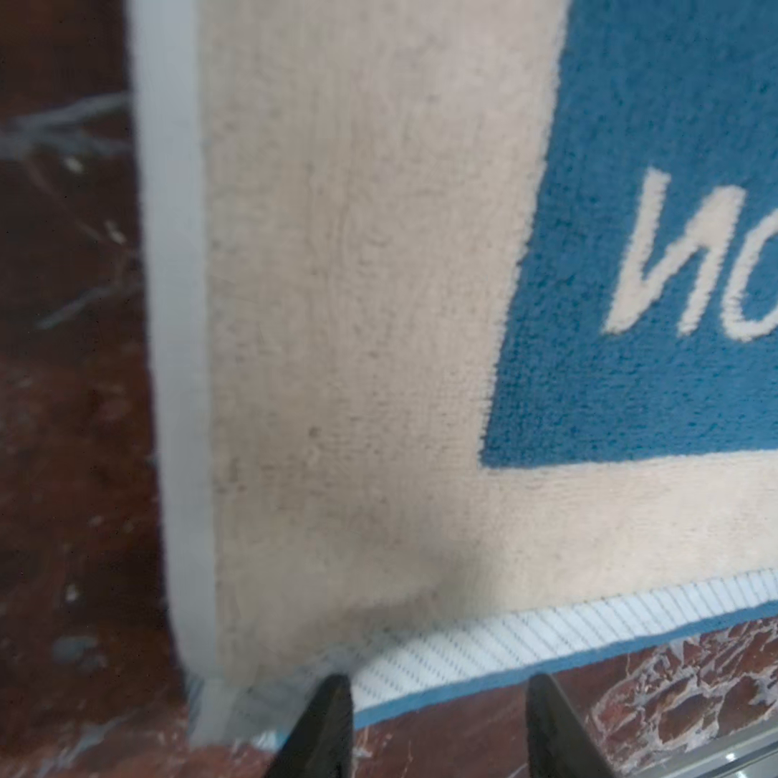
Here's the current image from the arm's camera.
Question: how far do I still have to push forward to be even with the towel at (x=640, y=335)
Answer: Roughly 3.0 cm.

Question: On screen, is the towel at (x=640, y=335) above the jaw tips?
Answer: Yes.

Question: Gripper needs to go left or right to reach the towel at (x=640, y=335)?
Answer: Right.

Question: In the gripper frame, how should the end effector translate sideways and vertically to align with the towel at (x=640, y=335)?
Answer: 4.0 cm to the right, then 6.0 cm up.

